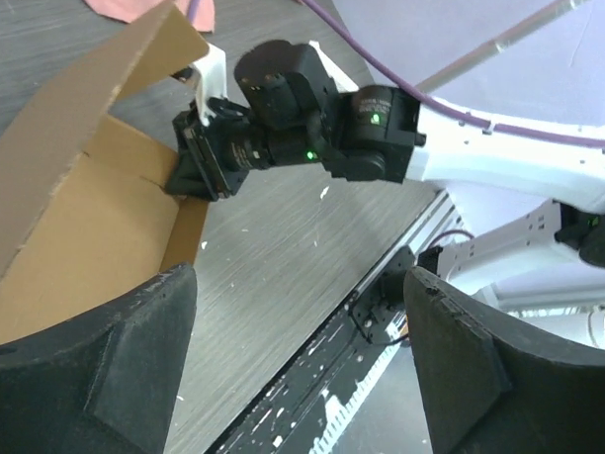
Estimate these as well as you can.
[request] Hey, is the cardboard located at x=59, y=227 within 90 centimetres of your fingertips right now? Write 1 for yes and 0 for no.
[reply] 1
